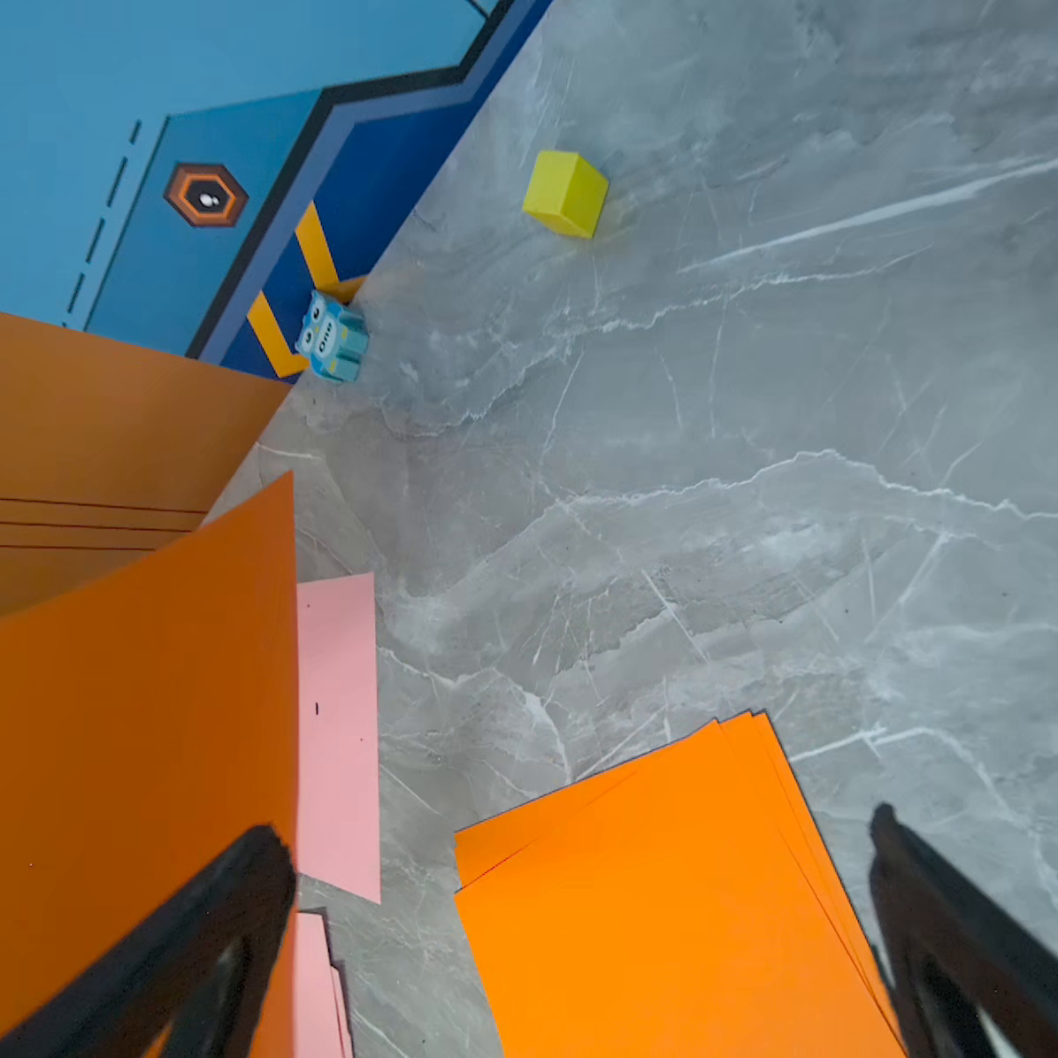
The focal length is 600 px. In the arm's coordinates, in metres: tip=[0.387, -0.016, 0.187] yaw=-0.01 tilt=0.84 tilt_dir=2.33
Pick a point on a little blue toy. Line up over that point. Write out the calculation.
Little blue toy: pixel (331, 338)
Spot straight below the gripper: (854, 696)
Error right in the image ≈ -0.359 m
Error up in the image ≈ 0.210 m
Image right, in the arm's axes = (cos(yaw), sin(yaw)) = (cos(-0.01), sin(-0.01)) = (1.000, -0.010)
Image up, in the arm's axes = (-sin(yaw), cos(yaw)) = (0.010, 1.000)
Move = error right * image right + error up * image up = -0.359 * (1.000, -0.010) + 0.210 * (0.010, 1.000) = (-0.357, 0.214) m
Target = tip + move = (0.387, -0.016) + (-0.357, 0.214) = (0.030, 0.198) m
Length of the move = sqrt((-0.357)^2 + 0.214^2) = 0.416 m
Lined up already (within 0.02 m)? 0.416 >= 0.02, so no
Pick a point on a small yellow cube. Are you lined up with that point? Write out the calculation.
Small yellow cube: pixel (567, 192)
Spot straight below the gripper: (854, 696)
Error right in the image ≈ -0.122 m
Error up in the image ≈ 0.226 m
Image right, in the arm's axes = (cos(yaw), sin(yaw)) = (cos(-0.01), sin(-0.01)) = (1.000, -0.010)
Image up, in the arm's axes = (-sin(yaw), cos(yaw)) = (0.010, 1.000)
Move = error right * image right + error up * image up = -0.122 * (1.000, -0.010) + 0.226 * (0.010, 1.000) = (-0.120, 0.227) m
Target = tip + move = (0.387, -0.016) + (-0.120, 0.227) = (0.267, 0.211) m
Length of the move = sqrt((-0.120)^2 + 0.227^2) = 0.257 m
Lined up (within 0.02 m)? 0.257 >= 0.02, so no
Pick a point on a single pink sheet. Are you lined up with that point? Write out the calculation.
Single pink sheet: pixel (339, 715)
Spot straight below the gripper: (854, 696)
Error right in the image ≈ -0.362 m
Error up in the image ≈ -0.055 m
Image right, in the arm's axes = (cos(yaw), sin(yaw)) = (cos(-0.01), sin(-0.01)) = (1.000, -0.010)
Image up, in the arm's axes = (-sin(yaw), cos(yaw)) = (0.010, 1.000)
Move = error right * image right + error up * image up = -0.362 * (1.000, -0.010) + (-0.055) * (0.010, 1.000) = (-0.363, -0.051) m
Target = tip + move = (0.387, -0.016) + (-0.363, -0.051) = (0.024, -0.067) m
Length of the move = sqrt((-0.363)^2 + (-0.051)^2) = 0.367 m
Lined up (within 0.02 m)? 0.367 >= 0.02, so no
